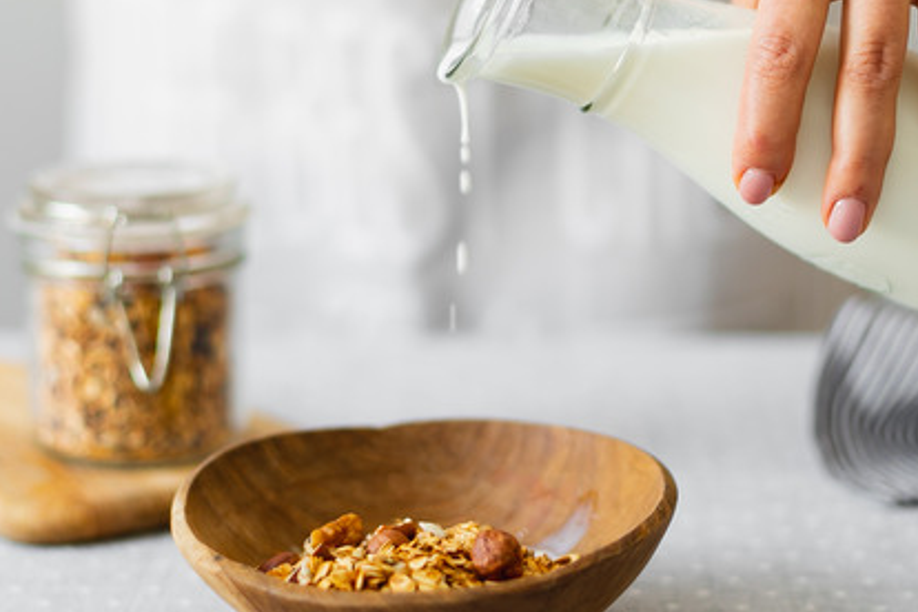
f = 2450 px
The physical width of the metal clasp on jar near (x=120, y=304) comes out to 1.1 in.
The true length of the metal clasp on jar near (x=120, y=304), not its pixel size, is 2.7 in.
As the crow flies, the wooden bowl near (x=446, y=493) to the glass milk bottle near (x=697, y=105) is 6.5 in.
In this image, the depth of the glass milk bottle near (x=697, y=105) is roughly 30.9 in.
